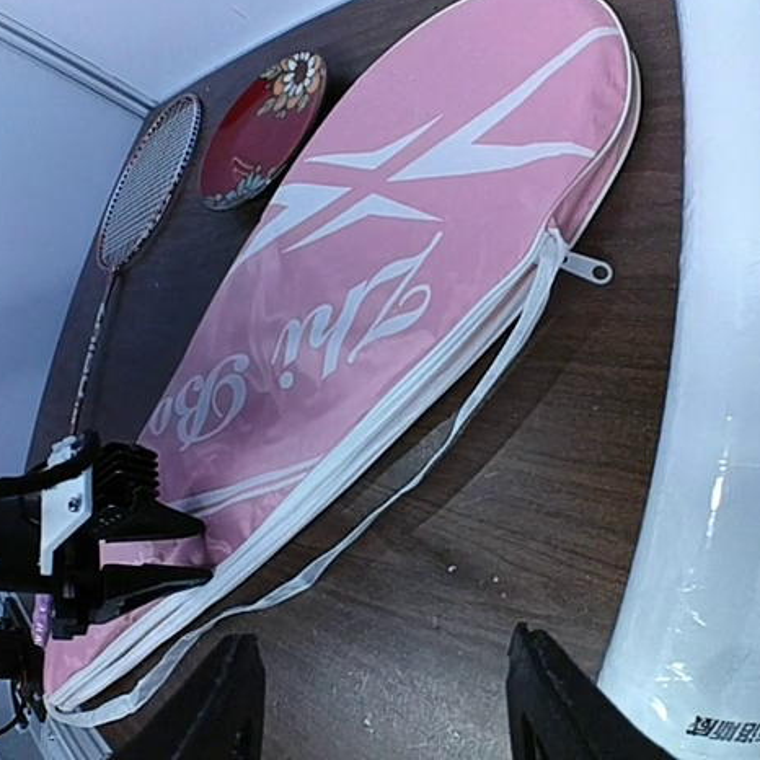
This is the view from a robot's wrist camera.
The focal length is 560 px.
Seen from the wrist camera, the small dark red dish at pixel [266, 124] is offset from the fingertips by 9.5 centimeters to the left.
To face the long white tube head-on, the hand should translate 8.2 centimeters to the right and 1.8 centimeters down.
Moving straight along its axis, the tool tip reaches the level of the long white tube after 0.7 centimeters.
The axial distance from the jaws to the small dark red dish is 41.6 centimeters.
